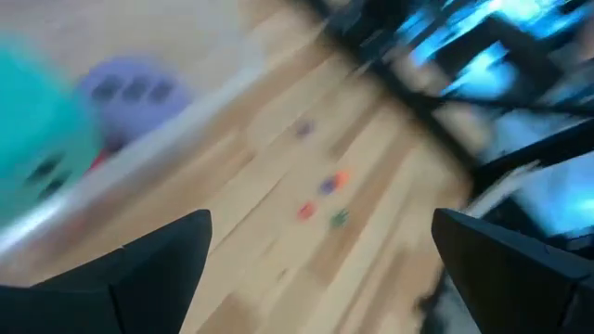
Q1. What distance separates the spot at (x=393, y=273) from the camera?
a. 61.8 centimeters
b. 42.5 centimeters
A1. b. 42.5 centimeters

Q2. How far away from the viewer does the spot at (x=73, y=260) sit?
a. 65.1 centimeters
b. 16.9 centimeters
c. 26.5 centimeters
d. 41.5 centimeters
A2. c. 26.5 centimeters

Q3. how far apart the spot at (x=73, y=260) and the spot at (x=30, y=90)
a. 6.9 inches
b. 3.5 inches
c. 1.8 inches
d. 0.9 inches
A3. a. 6.9 inches

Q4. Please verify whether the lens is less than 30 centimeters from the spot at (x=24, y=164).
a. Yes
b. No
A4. a. Yes

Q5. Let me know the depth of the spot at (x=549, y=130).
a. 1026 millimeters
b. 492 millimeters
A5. b. 492 millimeters

